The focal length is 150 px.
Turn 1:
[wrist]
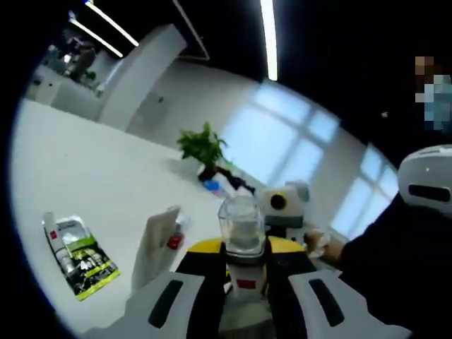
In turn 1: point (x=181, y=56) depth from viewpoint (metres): 2.57
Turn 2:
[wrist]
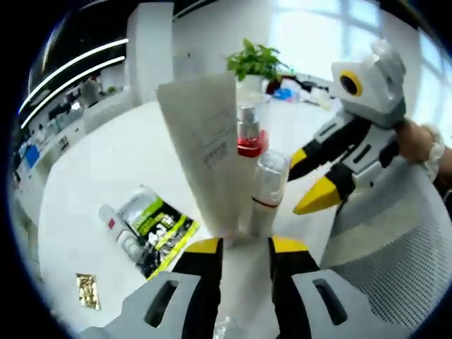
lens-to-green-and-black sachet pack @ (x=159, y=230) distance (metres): 0.19
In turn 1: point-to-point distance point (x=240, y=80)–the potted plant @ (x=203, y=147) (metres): 2.18
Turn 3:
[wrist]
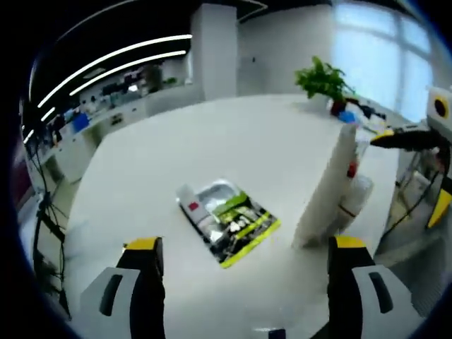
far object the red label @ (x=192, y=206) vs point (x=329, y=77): point (x=329, y=77)
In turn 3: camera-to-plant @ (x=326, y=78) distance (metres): 0.68
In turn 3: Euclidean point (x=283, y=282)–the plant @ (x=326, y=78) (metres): 1.02
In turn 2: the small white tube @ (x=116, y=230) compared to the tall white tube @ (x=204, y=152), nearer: tall white tube
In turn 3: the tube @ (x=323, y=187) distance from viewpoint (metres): 0.12
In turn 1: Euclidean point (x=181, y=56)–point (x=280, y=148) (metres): 3.18
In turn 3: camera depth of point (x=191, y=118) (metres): 0.69
